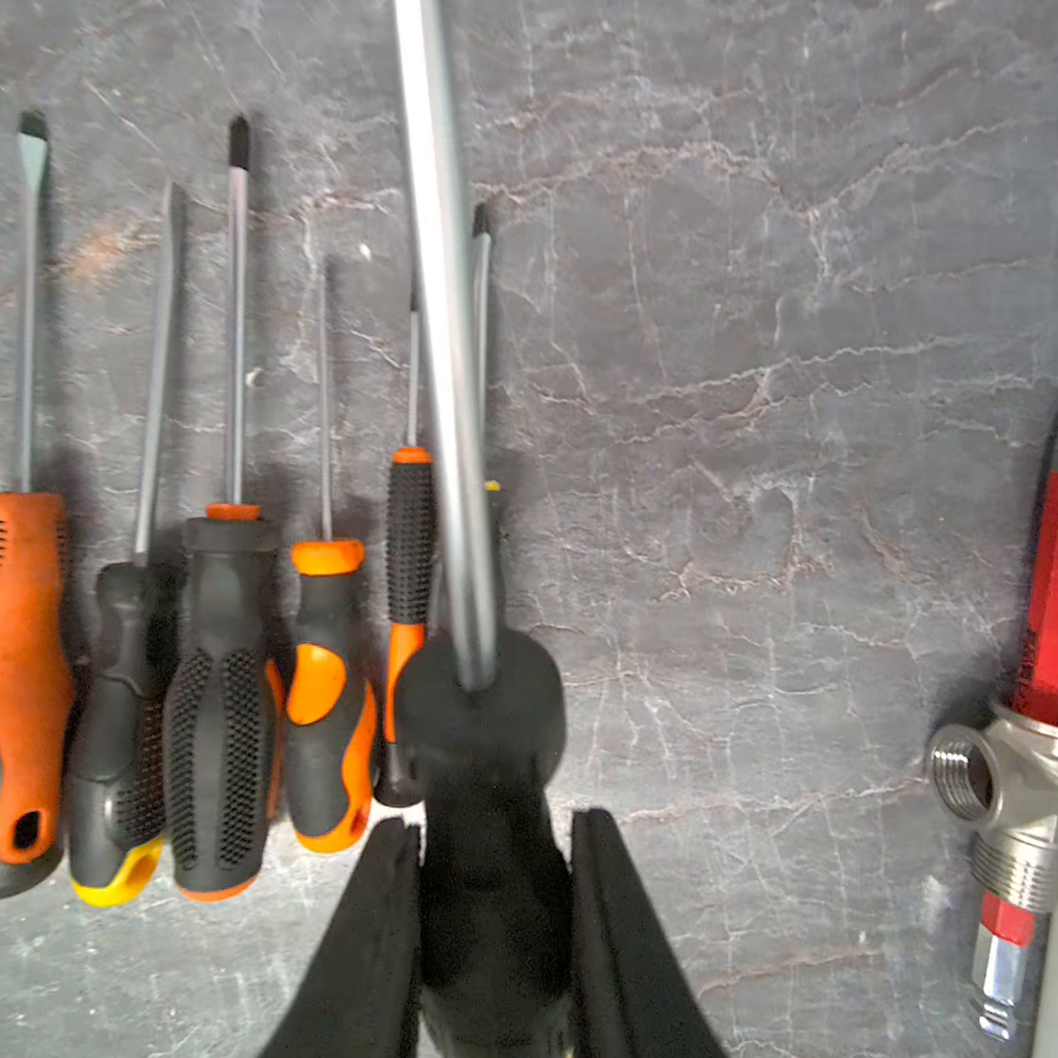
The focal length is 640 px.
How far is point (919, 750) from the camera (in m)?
0.193
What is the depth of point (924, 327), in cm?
18.5
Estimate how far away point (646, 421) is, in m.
0.187
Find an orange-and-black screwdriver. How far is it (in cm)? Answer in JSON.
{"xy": [333, 693], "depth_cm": 17.2}
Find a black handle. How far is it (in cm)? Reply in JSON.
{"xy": [112, 776], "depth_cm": 16.9}
